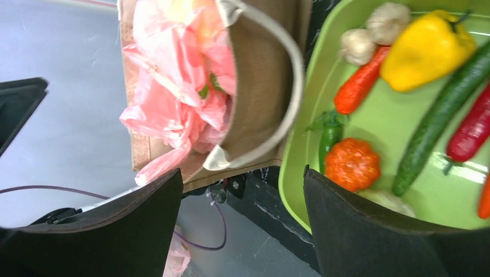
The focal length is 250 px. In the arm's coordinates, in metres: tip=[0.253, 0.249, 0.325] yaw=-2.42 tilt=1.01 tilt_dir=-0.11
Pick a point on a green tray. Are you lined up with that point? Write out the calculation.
Green tray: at (441, 196)
Going straight down, the gripper lands at: (399, 125)
Error right in the image ≈ 0.060 m
Error up in the image ≈ -0.092 m
Image right, in the arm's axes = (cos(yaw), sin(yaw)) = (cos(-2.42), sin(-2.42)) = (-0.751, -0.661)
Image up, in the arm's axes = (-sin(yaw), cos(yaw)) = (0.661, -0.751)
Move = error right * image right + error up * image up = 0.060 * (-0.751, -0.661) + (-0.092) * (0.661, -0.751) = (-0.106, 0.029) m
Goal = tip + move = (0.253, 0.249) + (-0.106, 0.029) = (0.147, 0.278) m
Length of the move = sqrt((-0.106)^2 + 0.029^2) = 0.110 m
Lined up (within 0.02 m)? 0.110 >= 0.02, so no
